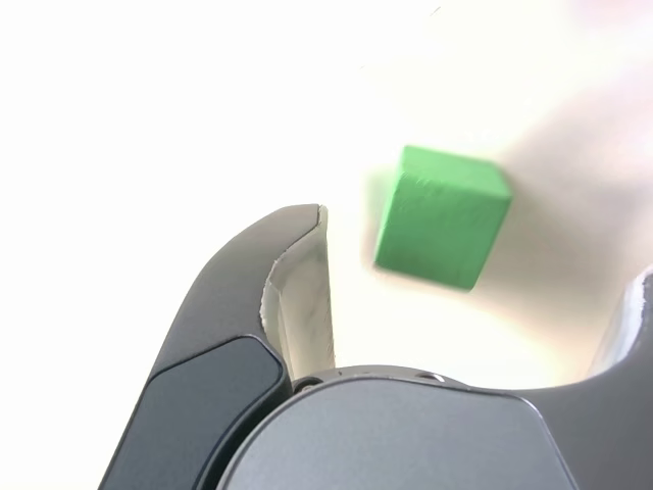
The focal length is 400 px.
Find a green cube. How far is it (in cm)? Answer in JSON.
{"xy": [444, 219], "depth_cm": 14.3}
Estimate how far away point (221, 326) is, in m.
0.076
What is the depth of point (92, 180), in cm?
21.4
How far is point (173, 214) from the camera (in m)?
0.213
